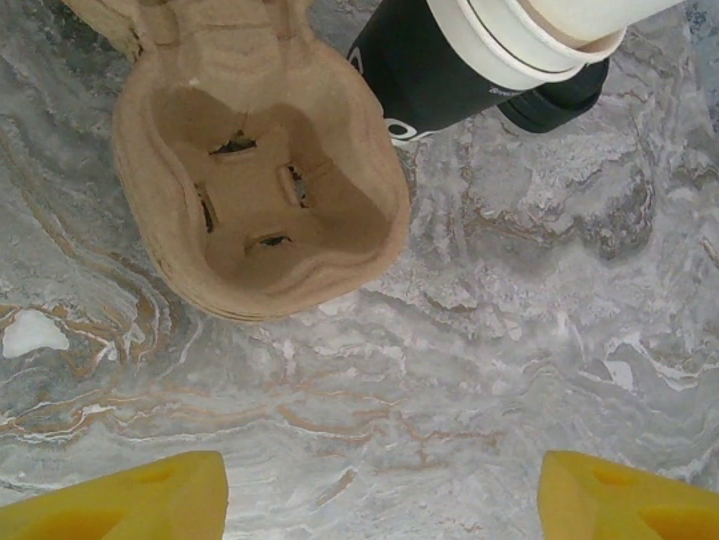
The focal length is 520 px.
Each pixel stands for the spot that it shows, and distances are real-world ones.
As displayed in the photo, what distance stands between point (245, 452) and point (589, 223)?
0.292 m

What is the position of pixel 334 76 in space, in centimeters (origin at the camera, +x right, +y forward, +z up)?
(-1.0, 21.9, 8.0)

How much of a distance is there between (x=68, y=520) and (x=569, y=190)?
1.230 feet

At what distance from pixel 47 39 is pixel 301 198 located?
0.124 m

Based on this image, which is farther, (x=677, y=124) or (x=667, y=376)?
(x=677, y=124)

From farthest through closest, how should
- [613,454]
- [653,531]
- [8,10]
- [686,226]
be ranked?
[686,226] → [613,454] → [8,10] → [653,531]

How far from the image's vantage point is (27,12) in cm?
22.2

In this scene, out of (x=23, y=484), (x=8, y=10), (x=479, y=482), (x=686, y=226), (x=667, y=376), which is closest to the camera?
(x=23, y=484)

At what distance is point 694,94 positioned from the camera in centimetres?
50.0

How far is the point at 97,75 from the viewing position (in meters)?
0.232

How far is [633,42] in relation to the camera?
0.459 meters

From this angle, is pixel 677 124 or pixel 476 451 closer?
pixel 476 451

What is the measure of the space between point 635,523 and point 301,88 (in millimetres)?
205

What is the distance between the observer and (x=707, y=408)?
42.3 cm

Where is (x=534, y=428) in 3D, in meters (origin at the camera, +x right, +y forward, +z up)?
(0.110, 0.322, -0.100)

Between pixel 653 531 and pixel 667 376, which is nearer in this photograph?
pixel 653 531

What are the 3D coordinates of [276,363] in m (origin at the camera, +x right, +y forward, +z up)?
(-0.039, 0.248, -0.044)

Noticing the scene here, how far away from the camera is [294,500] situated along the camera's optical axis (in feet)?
0.791

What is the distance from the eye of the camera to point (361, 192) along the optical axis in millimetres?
226

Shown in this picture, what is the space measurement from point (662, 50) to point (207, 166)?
1.519ft

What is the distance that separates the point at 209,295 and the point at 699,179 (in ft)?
1.589

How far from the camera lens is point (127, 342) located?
0.219 metres

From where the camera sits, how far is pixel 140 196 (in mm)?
173
